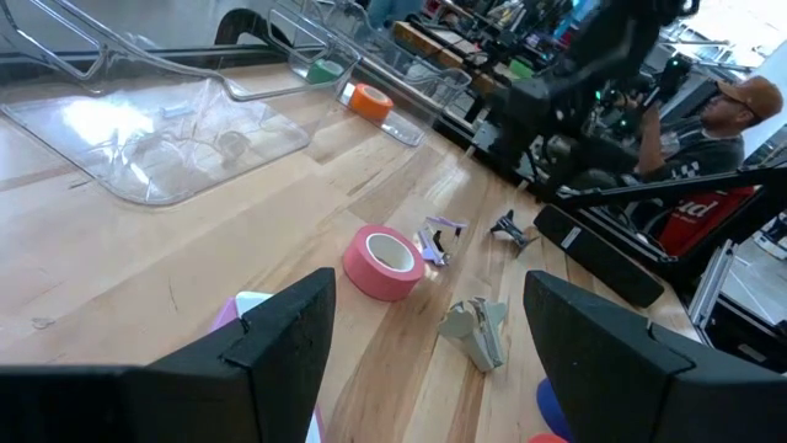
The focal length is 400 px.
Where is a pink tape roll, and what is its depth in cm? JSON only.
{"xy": [384, 262], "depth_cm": 32.6}
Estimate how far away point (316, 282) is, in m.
0.09
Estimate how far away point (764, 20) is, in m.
3.67
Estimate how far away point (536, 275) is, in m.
0.10
